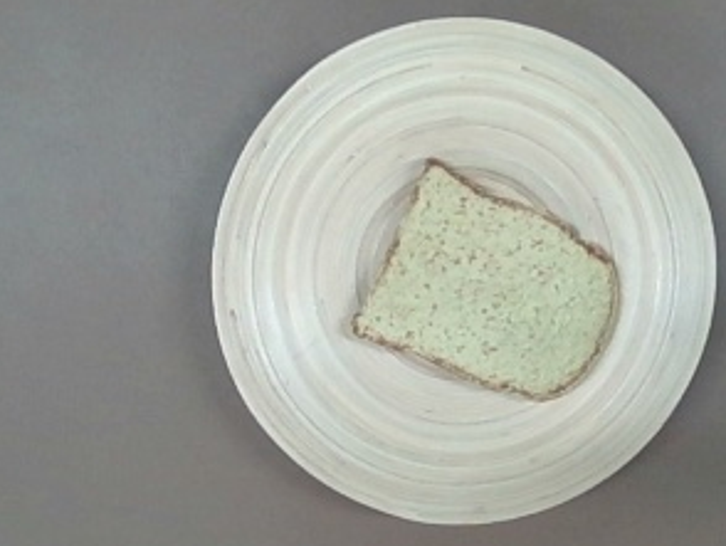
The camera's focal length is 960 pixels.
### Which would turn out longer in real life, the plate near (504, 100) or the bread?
plate

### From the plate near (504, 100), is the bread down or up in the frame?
down

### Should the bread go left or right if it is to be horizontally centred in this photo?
left

